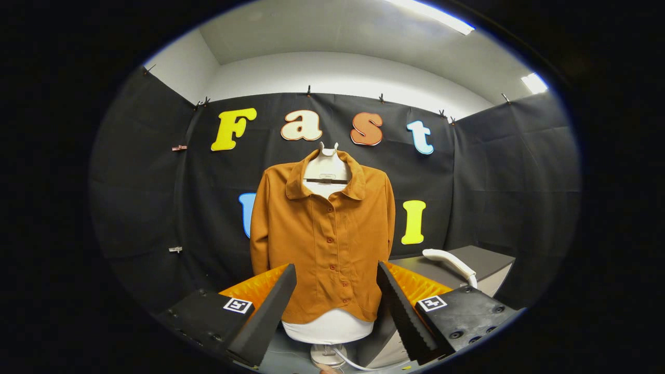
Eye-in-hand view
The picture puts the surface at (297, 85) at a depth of 0.94 m.
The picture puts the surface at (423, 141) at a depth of 1.04 m.
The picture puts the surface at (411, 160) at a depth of 1.02 m.
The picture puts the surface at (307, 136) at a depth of 0.90 m.
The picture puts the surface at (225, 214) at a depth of 0.78 m.
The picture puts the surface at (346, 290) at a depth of 0.42 m.
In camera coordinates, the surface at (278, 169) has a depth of 0.48 m.
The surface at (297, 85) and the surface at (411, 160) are 0.98 m apart.
